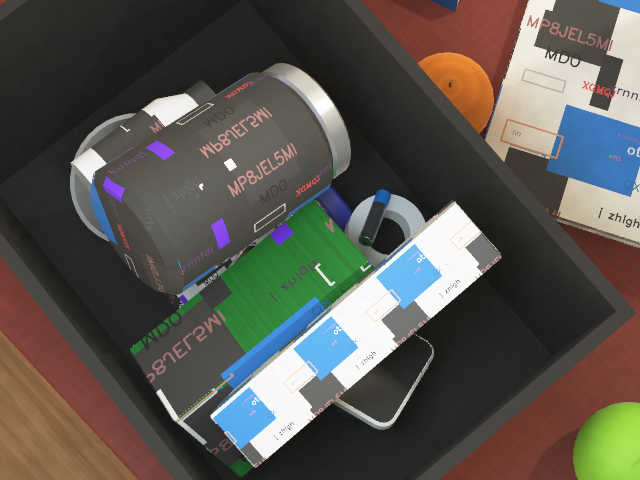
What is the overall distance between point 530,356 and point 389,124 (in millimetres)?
206

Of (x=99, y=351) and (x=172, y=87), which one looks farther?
(x=172, y=87)

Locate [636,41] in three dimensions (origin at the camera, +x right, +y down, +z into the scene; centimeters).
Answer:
(24.3, -15.2, 95.1)

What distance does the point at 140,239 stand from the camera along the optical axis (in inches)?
27.50

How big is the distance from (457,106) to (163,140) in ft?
0.879

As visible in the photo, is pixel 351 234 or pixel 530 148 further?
pixel 530 148

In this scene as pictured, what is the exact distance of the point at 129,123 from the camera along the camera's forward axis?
77.1 cm

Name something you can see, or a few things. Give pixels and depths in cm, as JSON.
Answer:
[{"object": "battery", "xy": [374, 218], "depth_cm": 84.2}, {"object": "box", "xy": [355, 333], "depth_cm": 70.0}]

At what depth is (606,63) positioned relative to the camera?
948mm

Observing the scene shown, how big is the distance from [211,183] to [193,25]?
0.292 meters

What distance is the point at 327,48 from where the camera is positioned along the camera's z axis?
0.859 m

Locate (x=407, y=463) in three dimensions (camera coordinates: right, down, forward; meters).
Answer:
(0.063, 0.162, 0.900)

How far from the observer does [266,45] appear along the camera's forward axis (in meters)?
0.967

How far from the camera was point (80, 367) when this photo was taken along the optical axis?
920 mm

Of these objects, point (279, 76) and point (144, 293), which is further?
point (144, 293)

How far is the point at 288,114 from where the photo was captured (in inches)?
28.31

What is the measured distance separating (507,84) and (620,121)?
8.9 cm

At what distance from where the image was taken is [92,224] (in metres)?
0.817
